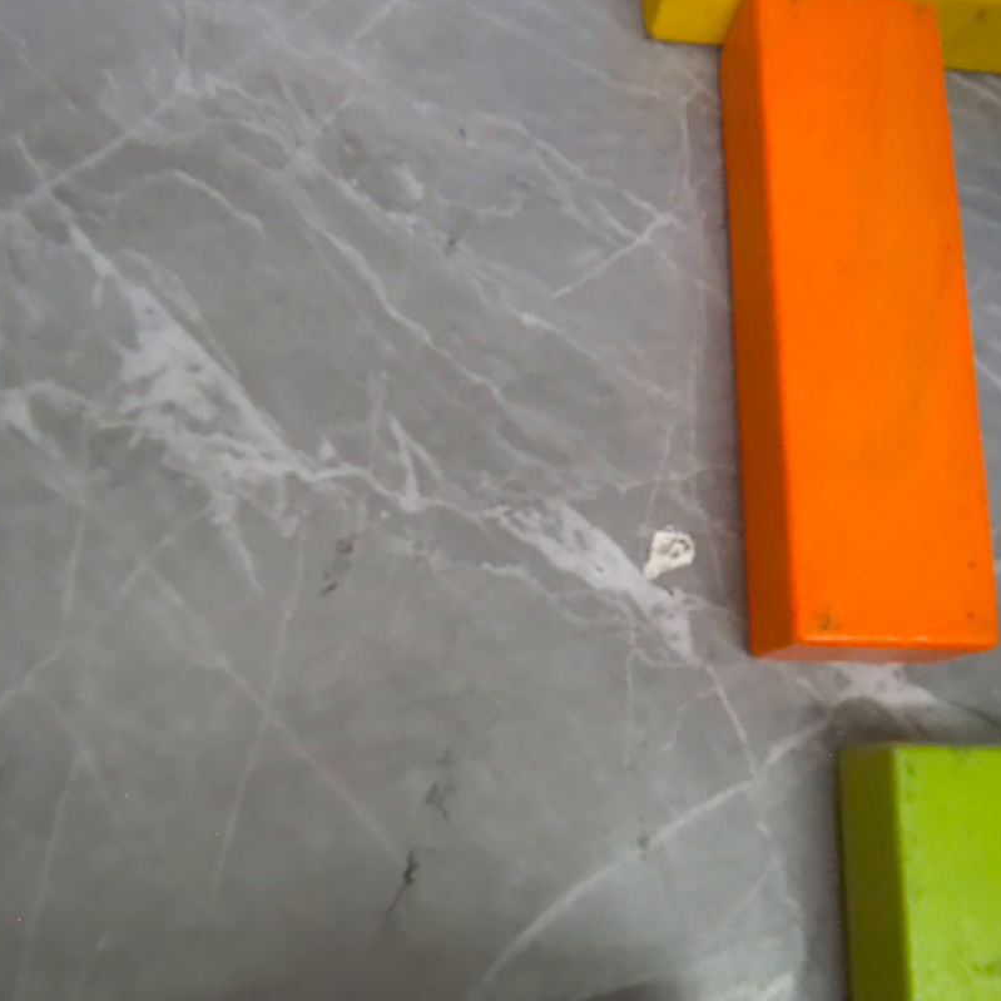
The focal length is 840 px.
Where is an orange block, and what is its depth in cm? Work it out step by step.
Pixel: (855, 345)
Edges: (736, 325), (967, 314)
Size in pixels = sqrt((967 - 736)^2 + (325 - 314)^2) = 231 px
True size: about 3.1 cm
Depth = focal length * true size / size in pixels = 840 * 3.1 / 231 = 11.3 cm
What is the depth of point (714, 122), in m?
0.131
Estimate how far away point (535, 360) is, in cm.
11.9
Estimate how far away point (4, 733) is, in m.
0.100
